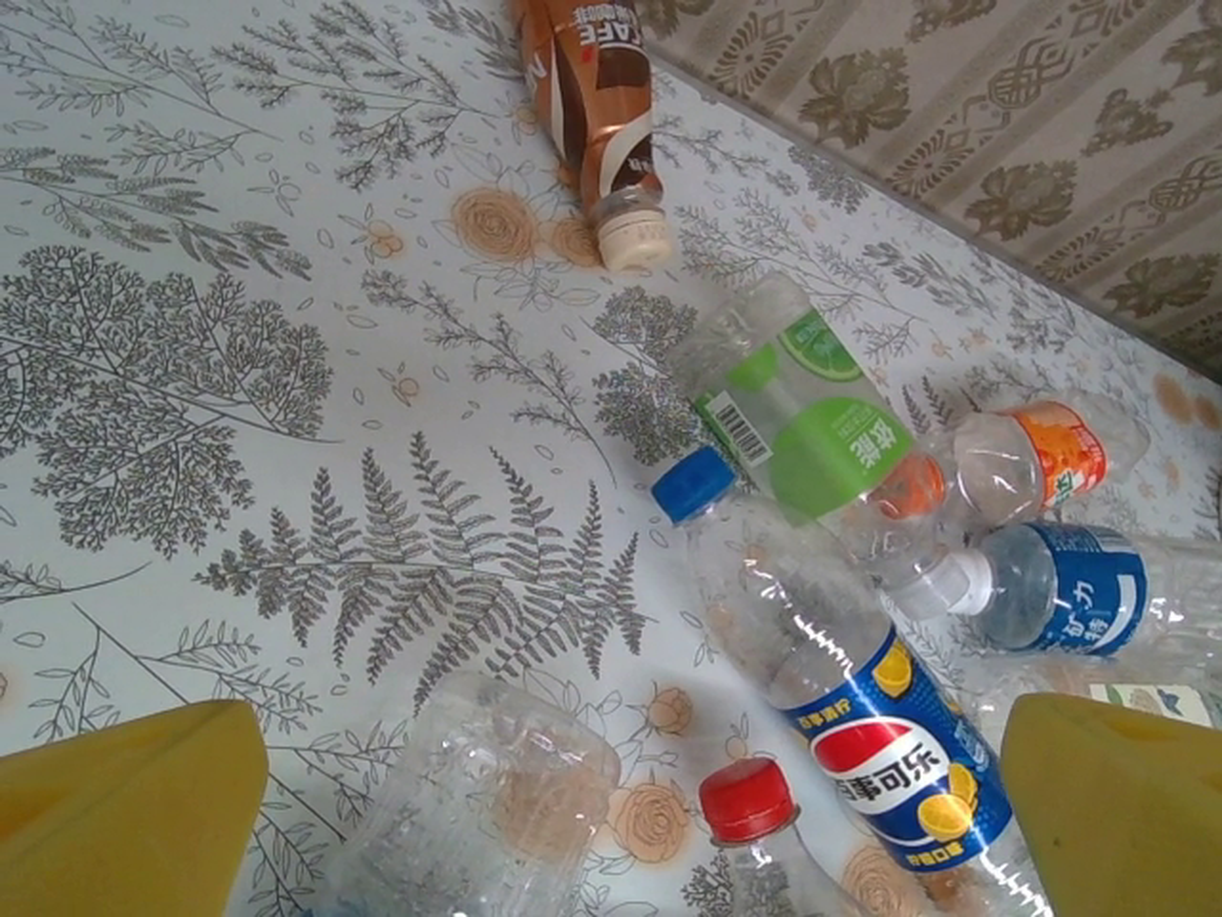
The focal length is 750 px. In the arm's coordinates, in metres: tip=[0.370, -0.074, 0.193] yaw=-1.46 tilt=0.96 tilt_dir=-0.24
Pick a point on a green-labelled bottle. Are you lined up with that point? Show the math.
Green-labelled bottle: pixel (812, 413)
Where the gripper would land, going straight down: (391, 774)
Gap right in the image: about 0.140 m
Gap up in the image: about 0.132 m
Image right, in the arm's axes = (cos(yaw), sin(yaw)) = (cos(-1.46), sin(-1.46)) = (0.111, -0.994)
Image up, in the arm's axes = (-sin(yaw), cos(yaw)) = (0.994, 0.111)
Move = gap right * image right + gap up * image up = 0.140 * (0.111, -0.994) + 0.132 * (0.994, 0.111) = (0.147, -0.125) m
Goal = tip + move = (0.370, -0.074) + (0.147, -0.125) = (0.517, -0.199) m
Distance to move = sqrt(0.147^2 + (-0.125)^2) = 0.193 m
Lined up (within 0.02 m)? 0.193 >= 0.02, so no
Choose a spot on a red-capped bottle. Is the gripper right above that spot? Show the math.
Red-capped bottle: pixel (749, 803)
Where the gripper would land, going straight down: (391, 774)
Gap right in the image: about 0.108 m
Gap up in the image: about -0.010 m
Image right, in the arm's axes = (cos(yaw), sin(yaw)) = (cos(-1.46), sin(-1.46)) = (0.111, -0.994)
Image up, in the arm's axes = (-sin(yaw), cos(yaw)) = (0.994, 0.111)
Move = gap right * image right + gap up * image up = 0.108 * (0.111, -0.994) + (-0.010) * (0.994, 0.111) = (0.002, -0.108) m
Goal = tip + move = (0.370, -0.074) + (0.002, -0.108) = (0.372, -0.182) m
Distance to move = sqrt(0.002^2 + (-0.108)^2) = 0.108 m
Lined up (within 0.02 m)? 0.108 >= 0.02, so no
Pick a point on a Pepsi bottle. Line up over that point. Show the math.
Pepsi bottle: pixel (871, 719)
Where the gripper would land, going straight down: (391, 774)
Gap right in the image: about 0.153 m
Gap up in the image: about 0.016 m
Image right, in the arm's axes = (cos(yaw), sin(yaw)) = (cos(-1.46), sin(-1.46)) = (0.111, -0.994)
Image up, in the arm's axes = (-sin(yaw), cos(yaw)) = (0.994, 0.111)
Move = gap right * image right + gap up * image up = 0.153 * (0.111, -0.994) + 0.016 * (0.994, 0.111) = (0.033, -0.150) m
Goal = tip + move = (0.370, -0.074) + (0.033, -0.150) = (0.403, -0.224) m
Distance to move = sqrt(0.033^2 + (-0.150)^2) = 0.154 m
Lined up before moving (within 0.02 m)? 0.154 >= 0.02, so no
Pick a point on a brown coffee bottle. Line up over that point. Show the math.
Brown coffee bottle: pixel (590, 96)
Where the gripper would land, going straight down: (391, 774)
Gap right in the image: about 0.045 m
Gap up in the image: about 0.273 m
Image right, in the arm's axes = (cos(yaw), sin(yaw)) = (cos(-1.46), sin(-1.46)) = (0.111, -0.994)
Image up, in the arm's axes = (-sin(yaw), cos(yaw)) = (0.994, 0.111)
Move = gap right * image right + gap up * image up = 0.045 * (0.111, -0.994) + 0.273 * (0.994, 0.111) = (0.276, -0.014) m
Goal = tip + move = (0.370, -0.074) + (0.276, -0.014) = (0.646, -0.088) m
Distance to move = sqrt(0.276^2 + (-0.014)^2) = 0.276 m
Lined up before moving (within 0.02 m)? 0.276 >= 0.02, so no
